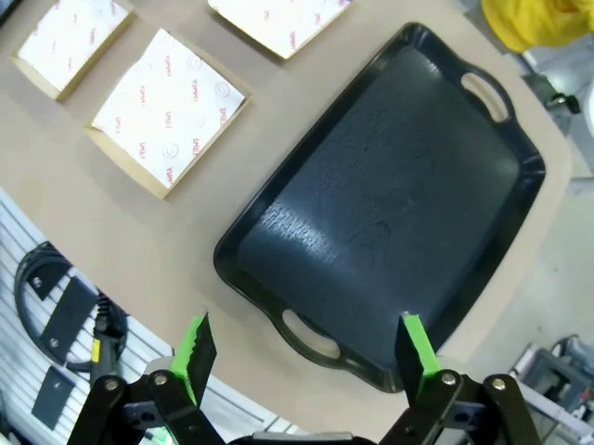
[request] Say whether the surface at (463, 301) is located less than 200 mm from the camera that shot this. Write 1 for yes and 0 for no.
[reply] 0
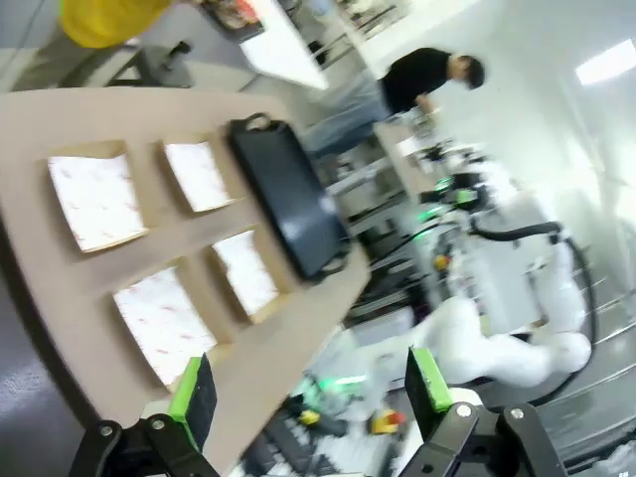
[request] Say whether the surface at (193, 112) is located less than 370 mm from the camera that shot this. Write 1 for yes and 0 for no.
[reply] 0
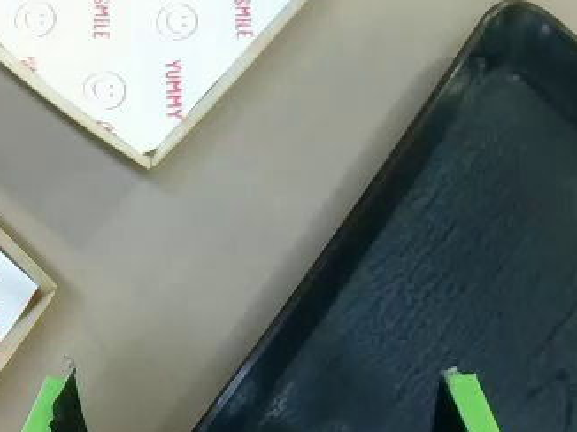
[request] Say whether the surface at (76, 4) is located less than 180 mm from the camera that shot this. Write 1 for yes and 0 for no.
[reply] 0
